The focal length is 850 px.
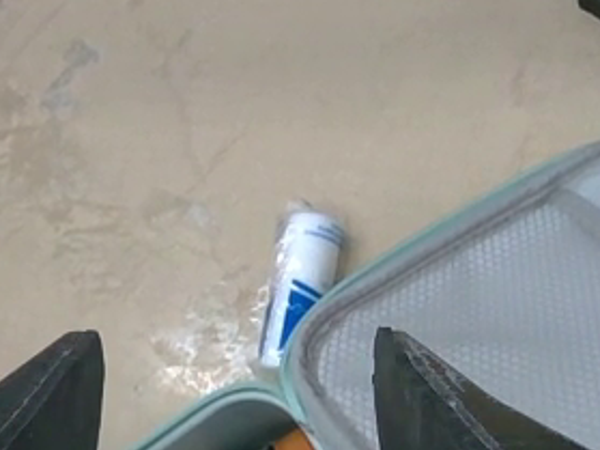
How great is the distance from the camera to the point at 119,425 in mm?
459

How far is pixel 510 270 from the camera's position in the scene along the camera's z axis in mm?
360

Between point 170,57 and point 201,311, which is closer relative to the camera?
point 201,311

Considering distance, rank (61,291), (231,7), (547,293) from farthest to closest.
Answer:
1. (231,7)
2. (61,291)
3. (547,293)

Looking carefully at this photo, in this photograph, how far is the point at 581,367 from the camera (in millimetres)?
333

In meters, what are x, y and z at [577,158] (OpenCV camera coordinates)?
(0.125, -0.030, 0.394)

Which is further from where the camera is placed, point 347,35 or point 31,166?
point 31,166

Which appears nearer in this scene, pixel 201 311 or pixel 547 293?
pixel 547 293

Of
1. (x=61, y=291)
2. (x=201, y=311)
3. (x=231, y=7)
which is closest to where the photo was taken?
(x=201, y=311)

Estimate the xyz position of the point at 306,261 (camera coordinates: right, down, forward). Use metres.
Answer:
(0.003, 0.019, 0.427)

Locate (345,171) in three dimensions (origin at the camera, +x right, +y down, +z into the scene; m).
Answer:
(0.024, -0.030, 0.474)

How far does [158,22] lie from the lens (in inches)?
22.52

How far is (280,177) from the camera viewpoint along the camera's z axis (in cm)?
48.7

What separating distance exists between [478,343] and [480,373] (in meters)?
0.013

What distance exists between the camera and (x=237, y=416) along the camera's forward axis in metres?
0.364

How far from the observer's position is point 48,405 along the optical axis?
0.106m

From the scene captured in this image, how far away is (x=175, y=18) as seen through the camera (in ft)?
1.863

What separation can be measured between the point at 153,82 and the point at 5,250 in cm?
14.6

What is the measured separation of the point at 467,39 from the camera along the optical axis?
0.479 meters

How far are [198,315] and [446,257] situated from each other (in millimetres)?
162

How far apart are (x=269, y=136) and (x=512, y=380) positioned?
0.745ft

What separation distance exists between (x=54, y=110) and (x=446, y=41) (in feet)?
0.874

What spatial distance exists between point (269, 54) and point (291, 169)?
84mm
